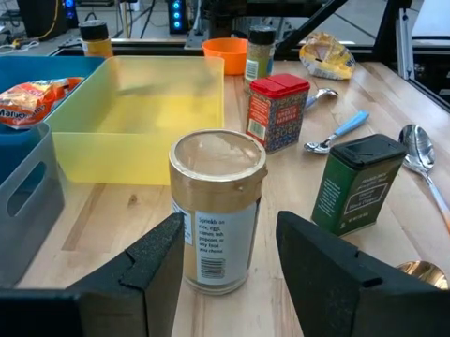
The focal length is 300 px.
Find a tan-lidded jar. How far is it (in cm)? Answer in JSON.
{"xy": [217, 211], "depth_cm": 17.4}
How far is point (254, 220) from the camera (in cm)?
19.3
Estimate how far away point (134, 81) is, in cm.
51.4
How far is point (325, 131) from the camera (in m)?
0.429
